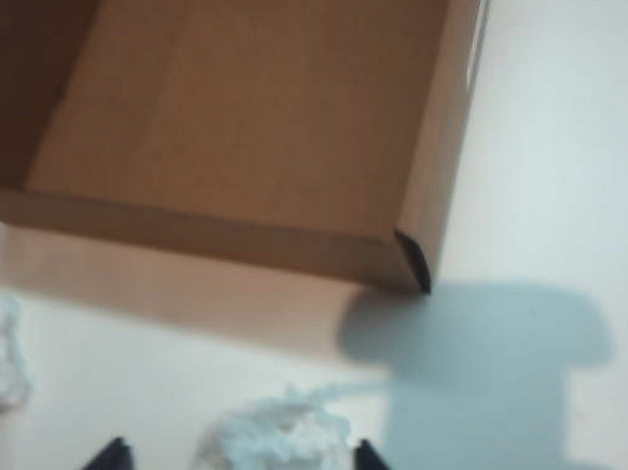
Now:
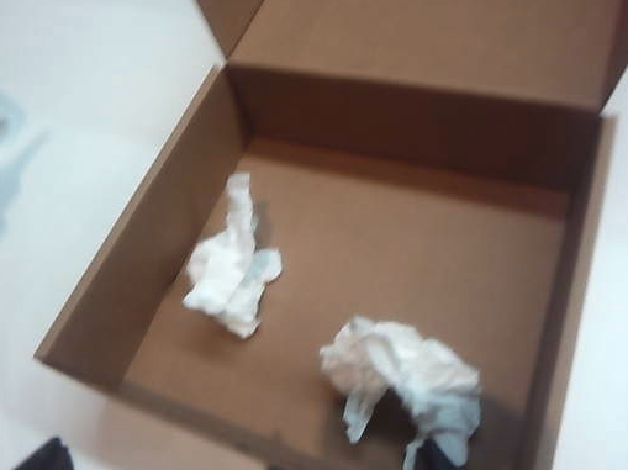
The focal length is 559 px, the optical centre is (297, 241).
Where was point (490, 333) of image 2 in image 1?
[402, 61]
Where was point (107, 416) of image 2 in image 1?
[11, 240]
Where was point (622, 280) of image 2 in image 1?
out of view
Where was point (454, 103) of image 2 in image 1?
out of view
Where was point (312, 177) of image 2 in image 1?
out of view
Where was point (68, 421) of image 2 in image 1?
out of view
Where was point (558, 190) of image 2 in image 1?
out of view
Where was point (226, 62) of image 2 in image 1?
out of view
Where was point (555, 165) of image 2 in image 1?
out of view
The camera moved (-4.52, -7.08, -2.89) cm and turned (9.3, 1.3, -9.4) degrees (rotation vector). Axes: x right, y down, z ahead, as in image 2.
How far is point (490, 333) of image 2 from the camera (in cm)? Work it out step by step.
Same point in image 1: (402, 61)
Lens distortion: small
With the camera's turn undone = (402, 61) rotated by (-9.3, -1.3, 9.4) degrees = (405, 175)
Shift in y = 175 - 333 = -158 px
Pixels from centre = 175 - 241 = -66 px
Depth = (focal length · move down - pixels from centre · move ahead) / shift = (559 · (-7.08) - (-66) · (-2.89)) / (-158) = (-3957.72 - 190.74) / (-158) = -4148.46 / (-158) = 26.3 cm
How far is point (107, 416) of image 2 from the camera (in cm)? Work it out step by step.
Same point in image 1: (11, 240)
Lens distortion: small
With the camera's turn undone = (11, 240) rotated by (-9.3, -1.3, 9.4) degrees = (-10, 283)
Shift in y = 283 - 416 = -133 px
Pixels from centre = 283 - 241 = 42 px
Depth = (focal length · move down - pixels from centre · move ahead) / shift = (559 · (-7.08) - 42 · (-2.89)) / (-133) = (-3957.72 - (-121.38)) / (-133) = -3836.34 / (-133) = 28.8 cm
